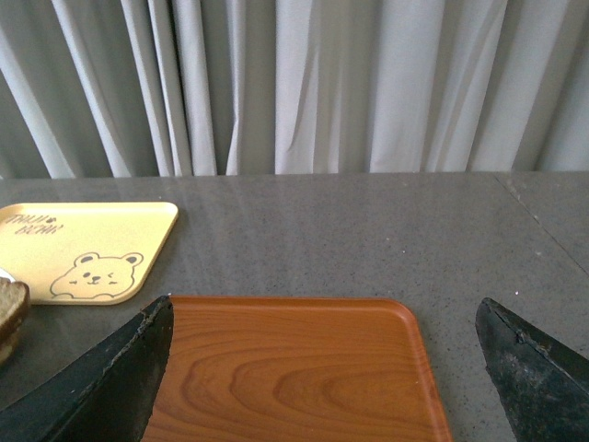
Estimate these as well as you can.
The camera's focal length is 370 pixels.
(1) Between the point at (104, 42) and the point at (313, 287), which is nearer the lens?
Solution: the point at (313, 287)
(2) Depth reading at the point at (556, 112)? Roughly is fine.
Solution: Looks like 0.66 metres.
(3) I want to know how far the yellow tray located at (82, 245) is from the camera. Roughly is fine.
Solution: That's 0.54 metres.
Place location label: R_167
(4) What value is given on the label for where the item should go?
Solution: R_167
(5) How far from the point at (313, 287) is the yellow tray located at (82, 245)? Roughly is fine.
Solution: My estimate is 0.35 metres.
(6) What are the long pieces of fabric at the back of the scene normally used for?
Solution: They are curtains, normally used to cover a window or block off a view.
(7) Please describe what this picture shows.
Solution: A dark grey table holds a brown wood-grain board and a pale yellow board with a bear drawing, with a brown object at the left edge, pale curtains behind, and two dark textured gripper fingers in the foreground.
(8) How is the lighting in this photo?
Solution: The scene is evenly lit, with soft light and no harsh shadows.
